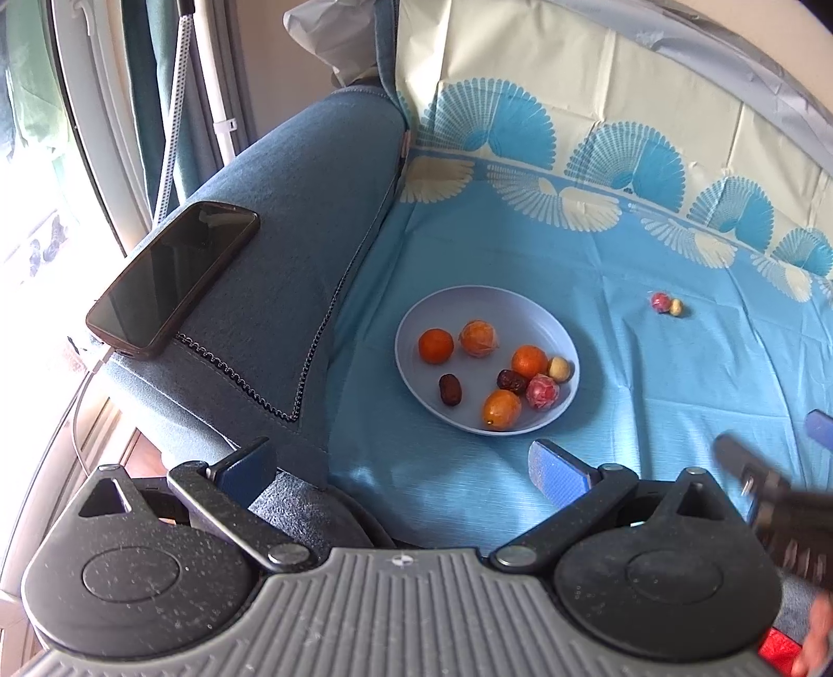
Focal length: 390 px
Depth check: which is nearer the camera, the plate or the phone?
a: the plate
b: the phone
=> b: the phone
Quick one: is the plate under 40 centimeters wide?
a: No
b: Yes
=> b: Yes
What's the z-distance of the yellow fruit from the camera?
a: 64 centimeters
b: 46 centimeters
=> b: 46 centimeters
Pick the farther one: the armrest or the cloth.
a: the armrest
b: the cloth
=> b: the cloth
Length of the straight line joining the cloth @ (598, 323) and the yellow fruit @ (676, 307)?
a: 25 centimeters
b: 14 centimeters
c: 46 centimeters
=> b: 14 centimeters
